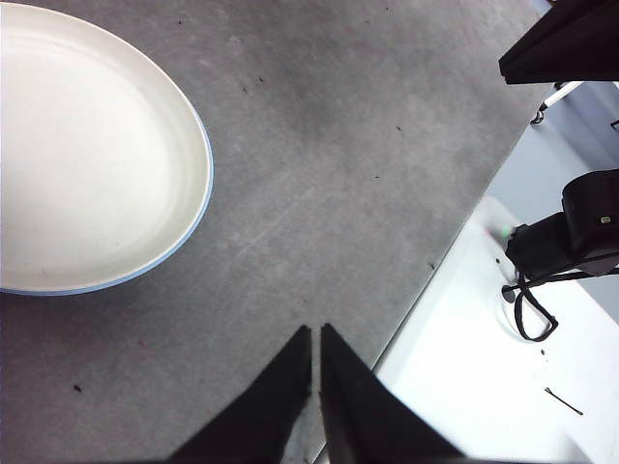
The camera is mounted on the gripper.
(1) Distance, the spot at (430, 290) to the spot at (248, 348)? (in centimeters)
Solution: approx. 19.7 centimeters
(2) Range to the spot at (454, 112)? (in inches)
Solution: approx. 22.0 inches
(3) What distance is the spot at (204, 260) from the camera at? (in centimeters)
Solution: approx. 33.1 centimeters
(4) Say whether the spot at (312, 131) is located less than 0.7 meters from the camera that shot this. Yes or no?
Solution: yes
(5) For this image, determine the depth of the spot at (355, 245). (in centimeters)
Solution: approx. 40.5 centimeters
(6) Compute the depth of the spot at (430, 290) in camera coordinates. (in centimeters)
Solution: approx. 43.1 centimeters
